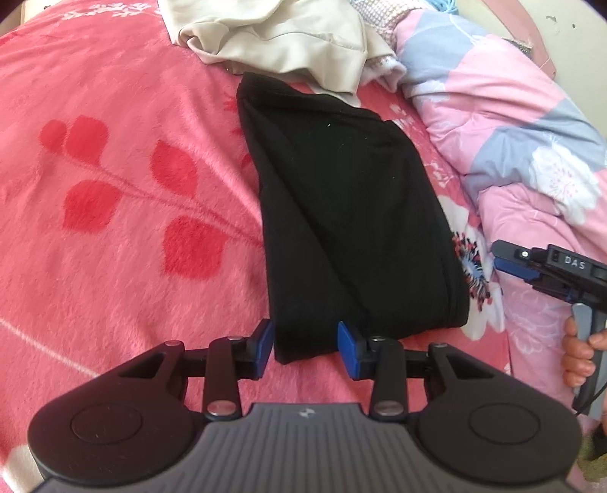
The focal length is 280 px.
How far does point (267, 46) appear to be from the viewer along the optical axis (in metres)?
0.281

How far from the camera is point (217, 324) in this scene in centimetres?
16.9

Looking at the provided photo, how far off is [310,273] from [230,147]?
131mm

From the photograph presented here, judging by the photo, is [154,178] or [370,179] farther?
[370,179]

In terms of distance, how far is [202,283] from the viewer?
0.570 ft

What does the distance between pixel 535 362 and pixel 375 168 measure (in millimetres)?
324

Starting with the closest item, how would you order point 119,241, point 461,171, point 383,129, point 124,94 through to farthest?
point 119,241 → point 124,94 → point 383,129 → point 461,171

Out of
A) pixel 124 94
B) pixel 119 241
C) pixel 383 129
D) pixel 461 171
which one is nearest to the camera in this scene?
pixel 119 241

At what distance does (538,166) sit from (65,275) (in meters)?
0.517

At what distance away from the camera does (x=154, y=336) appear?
146 millimetres

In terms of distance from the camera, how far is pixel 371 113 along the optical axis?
301 mm

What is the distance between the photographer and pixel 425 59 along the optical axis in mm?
361

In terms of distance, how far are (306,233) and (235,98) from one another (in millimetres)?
171

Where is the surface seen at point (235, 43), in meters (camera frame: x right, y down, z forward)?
(-0.084, -0.259, 0.257)

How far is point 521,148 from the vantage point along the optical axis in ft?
0.968

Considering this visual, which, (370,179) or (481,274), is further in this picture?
(481,274)

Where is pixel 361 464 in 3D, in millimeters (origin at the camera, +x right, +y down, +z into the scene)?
(11, 39, 43)

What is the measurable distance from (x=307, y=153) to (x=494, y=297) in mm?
332

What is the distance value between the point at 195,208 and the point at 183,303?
0.069m

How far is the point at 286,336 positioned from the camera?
164mm

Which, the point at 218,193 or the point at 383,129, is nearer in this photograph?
the point at 218,193

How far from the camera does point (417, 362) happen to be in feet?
0.296

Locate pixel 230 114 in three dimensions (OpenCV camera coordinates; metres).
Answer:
(-0.072, -0.138, 0.237)
